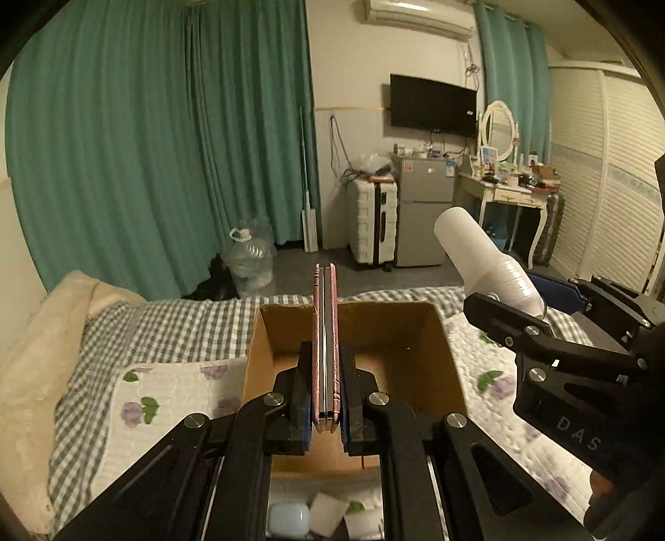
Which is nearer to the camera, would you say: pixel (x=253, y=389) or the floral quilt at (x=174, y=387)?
Pixel (x=253, y=389)
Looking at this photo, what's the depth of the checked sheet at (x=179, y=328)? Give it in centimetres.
41.1cm
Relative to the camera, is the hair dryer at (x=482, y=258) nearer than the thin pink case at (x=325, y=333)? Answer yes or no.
No
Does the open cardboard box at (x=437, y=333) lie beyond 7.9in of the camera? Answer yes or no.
Yes
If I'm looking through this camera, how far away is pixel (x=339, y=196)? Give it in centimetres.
192.1cm
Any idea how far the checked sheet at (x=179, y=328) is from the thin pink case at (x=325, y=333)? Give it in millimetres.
416mm
